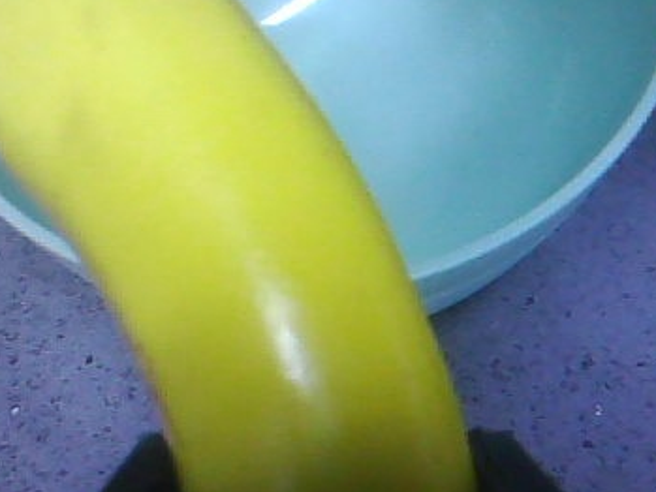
The camera is separated from the spot at (235, 425) by 0.094 m.
The estimated depth of the spot at (305, 282) from the camera is 0.094 m.
In camera coordinates, the spot at (143, 233) has a depth of 0.096 m.
Comparing the spot at (519, 243) with the spot at (100, 329), the nearer to the camera is the spot at (519, 243).
From the look of it, the spot at (234, 136) is 0.097 m from the camera.
From where the picture was taken, the spot at (617, 216) is about 0.313 m away.
